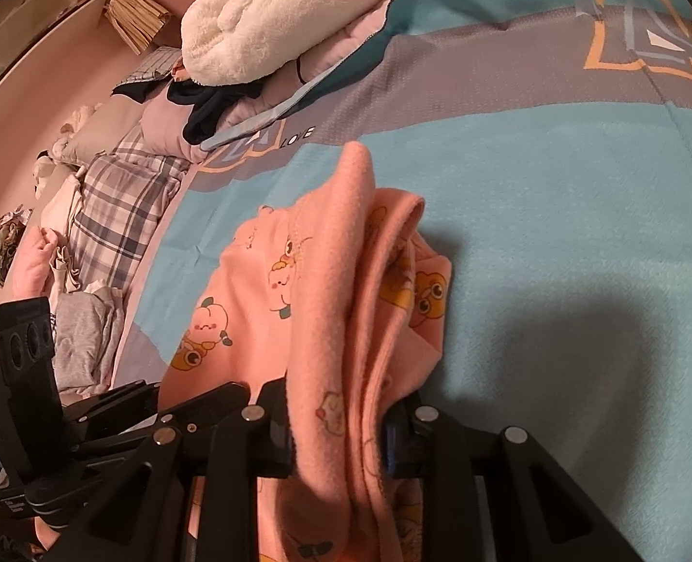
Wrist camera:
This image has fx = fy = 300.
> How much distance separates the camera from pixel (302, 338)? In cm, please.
About 7.2 cm.
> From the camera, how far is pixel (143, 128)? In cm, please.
About 60.5 cm.
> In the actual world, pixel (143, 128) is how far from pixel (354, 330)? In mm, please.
About 888 mm.
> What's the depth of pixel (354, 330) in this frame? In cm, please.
About 7.7 cm.
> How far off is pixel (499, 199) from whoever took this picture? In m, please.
About 0.125 m.
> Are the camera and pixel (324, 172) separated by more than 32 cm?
No.
